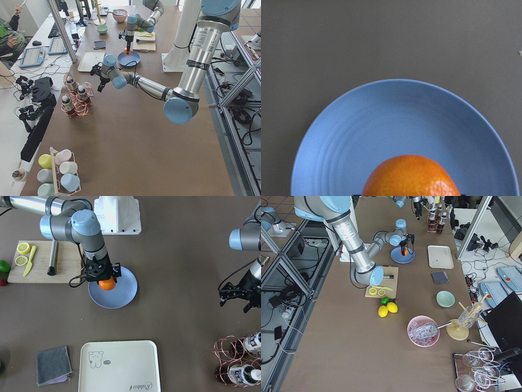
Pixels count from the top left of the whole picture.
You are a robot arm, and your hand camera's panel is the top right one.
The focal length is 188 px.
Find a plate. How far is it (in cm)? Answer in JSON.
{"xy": [396, 119], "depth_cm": 22.4}
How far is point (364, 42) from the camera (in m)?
0.247
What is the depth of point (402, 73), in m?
0.235
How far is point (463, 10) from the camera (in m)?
0.233
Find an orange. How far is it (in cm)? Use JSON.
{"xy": [412, 176], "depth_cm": 13.2}
